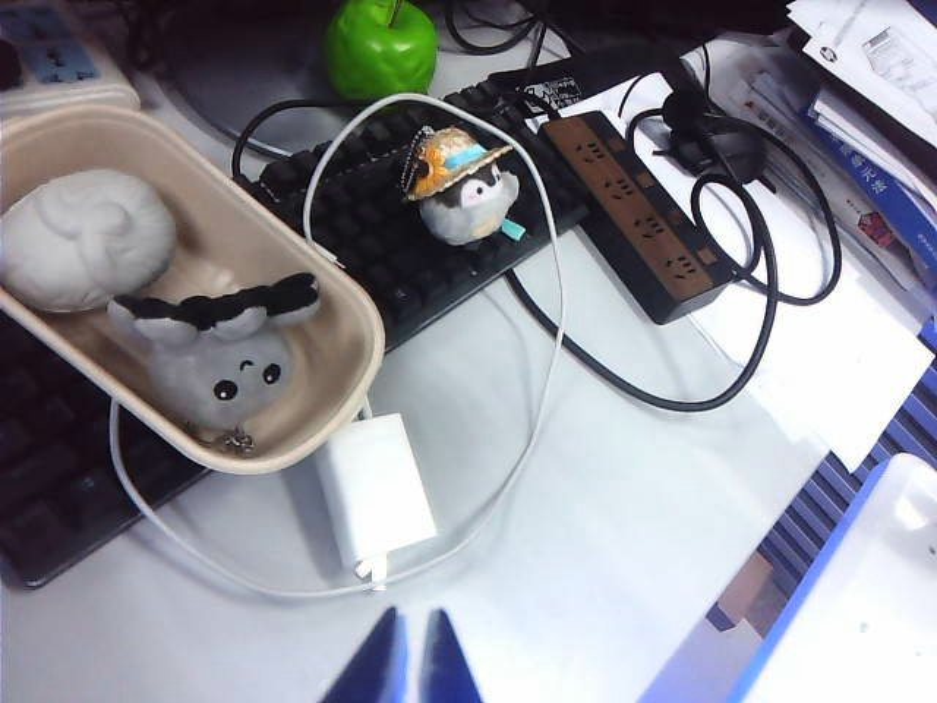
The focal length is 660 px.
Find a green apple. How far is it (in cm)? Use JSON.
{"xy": [378, 40], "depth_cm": 45.7}
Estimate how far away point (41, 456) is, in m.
0.285
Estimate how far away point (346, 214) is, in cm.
41.5
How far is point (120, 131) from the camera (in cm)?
31.0
